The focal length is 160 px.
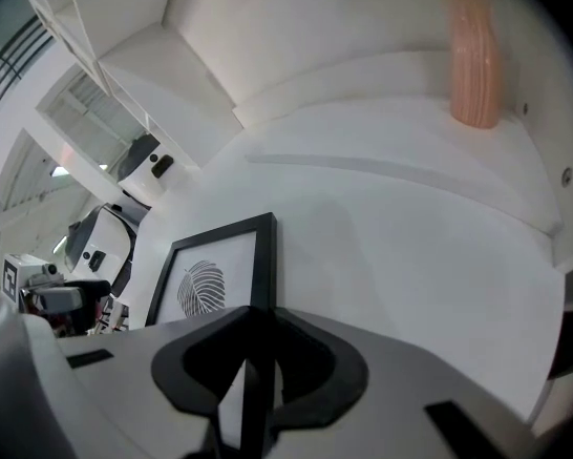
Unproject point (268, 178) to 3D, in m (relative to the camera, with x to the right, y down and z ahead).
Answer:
(-0.024, -0.071, 0.213)

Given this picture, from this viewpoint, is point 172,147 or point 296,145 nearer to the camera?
point 296,145

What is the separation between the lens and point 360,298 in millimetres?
89

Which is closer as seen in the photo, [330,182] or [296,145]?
[330,182]

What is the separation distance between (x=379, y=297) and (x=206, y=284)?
0.453ft

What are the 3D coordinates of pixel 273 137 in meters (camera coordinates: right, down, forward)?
(-0.023, -0.188, 0.297)

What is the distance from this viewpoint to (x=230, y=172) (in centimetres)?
30.1

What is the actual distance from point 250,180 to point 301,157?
86 mm

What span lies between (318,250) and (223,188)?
22.6 centimetres

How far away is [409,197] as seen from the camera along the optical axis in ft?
0.35

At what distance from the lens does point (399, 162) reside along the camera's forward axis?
0.411ft

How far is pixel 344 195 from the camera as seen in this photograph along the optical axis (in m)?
0.14

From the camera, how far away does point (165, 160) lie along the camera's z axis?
0.80 metres

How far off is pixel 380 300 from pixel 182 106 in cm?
62.2

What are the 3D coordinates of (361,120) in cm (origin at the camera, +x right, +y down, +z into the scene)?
(10.7, -15.0, 18.9)

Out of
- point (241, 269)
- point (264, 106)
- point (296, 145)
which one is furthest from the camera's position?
point (264, 106)

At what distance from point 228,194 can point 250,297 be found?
18.2 cm

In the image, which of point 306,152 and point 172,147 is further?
point 172,147

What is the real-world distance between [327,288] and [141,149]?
1.20 meters

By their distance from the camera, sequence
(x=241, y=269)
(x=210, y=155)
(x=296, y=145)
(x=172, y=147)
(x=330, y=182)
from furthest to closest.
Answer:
(x=172, y=147), (x=210, y=155), (x=296, y=145), (x=330, y=182), (x=241, y=269)

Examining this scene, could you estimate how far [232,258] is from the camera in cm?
13.6

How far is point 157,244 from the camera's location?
0.29 metres

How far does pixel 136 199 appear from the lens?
2.721 ft
